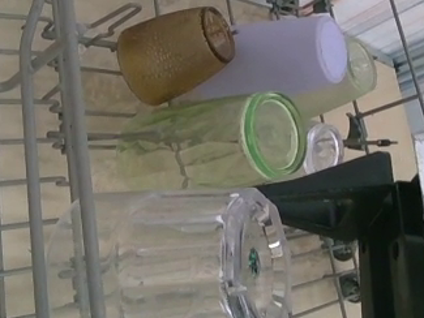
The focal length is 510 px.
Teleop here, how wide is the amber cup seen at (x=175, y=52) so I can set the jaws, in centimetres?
6.7 cm
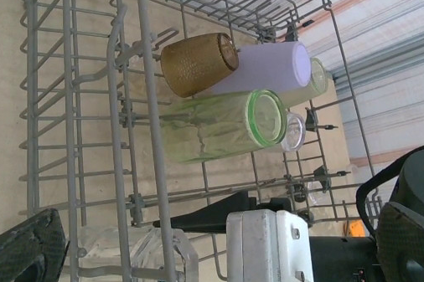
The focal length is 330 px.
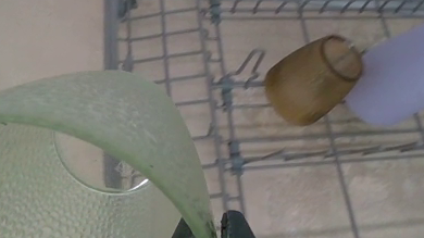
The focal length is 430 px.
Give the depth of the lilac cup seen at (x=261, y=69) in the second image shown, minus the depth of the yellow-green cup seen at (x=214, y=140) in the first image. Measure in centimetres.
8.6 cm
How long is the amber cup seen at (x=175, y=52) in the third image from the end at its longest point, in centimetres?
9.7 cm
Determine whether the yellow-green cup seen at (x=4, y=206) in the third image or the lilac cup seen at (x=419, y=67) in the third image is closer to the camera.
the yellow-green cup
